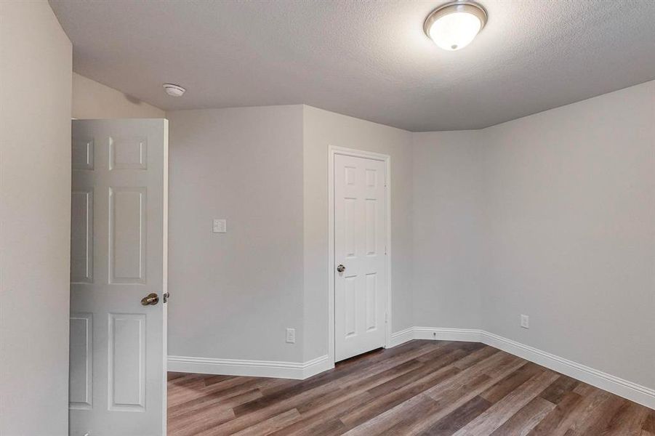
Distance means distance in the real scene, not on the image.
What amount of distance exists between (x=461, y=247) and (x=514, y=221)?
59 cm

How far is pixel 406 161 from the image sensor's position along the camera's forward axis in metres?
3.33

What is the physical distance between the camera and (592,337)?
2396 millimetres

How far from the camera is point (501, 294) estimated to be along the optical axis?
3062 millimetres

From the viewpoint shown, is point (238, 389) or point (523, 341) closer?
point (238, 389)

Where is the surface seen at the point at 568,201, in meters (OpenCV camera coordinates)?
(2.15, -0.15, 2.56)

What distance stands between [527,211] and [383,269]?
155cm

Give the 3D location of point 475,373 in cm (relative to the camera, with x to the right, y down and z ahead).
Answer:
(132, 139, 255)

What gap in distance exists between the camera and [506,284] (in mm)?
3023

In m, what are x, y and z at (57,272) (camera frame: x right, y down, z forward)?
(-1.34, 0.27, 1.41)

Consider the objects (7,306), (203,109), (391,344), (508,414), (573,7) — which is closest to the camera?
(7,306)

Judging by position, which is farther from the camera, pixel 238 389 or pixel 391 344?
pixel 391 344

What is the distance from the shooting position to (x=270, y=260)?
2555 millimetres

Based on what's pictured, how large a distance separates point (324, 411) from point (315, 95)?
2.43 meters

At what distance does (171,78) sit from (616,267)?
12.1 feet

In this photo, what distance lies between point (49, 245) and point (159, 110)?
173 cm

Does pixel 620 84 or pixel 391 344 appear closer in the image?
pixel 620 84

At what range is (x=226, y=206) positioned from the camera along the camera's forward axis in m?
2.60

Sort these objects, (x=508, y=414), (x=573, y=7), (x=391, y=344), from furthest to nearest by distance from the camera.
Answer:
1. (x=391, y=344)
2. (x=508, y=414)
3. (x=573, y=7)

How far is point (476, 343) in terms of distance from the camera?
3186 mm

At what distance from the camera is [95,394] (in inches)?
65.5

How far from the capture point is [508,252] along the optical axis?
301 cm

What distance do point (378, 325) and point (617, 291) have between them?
201cm
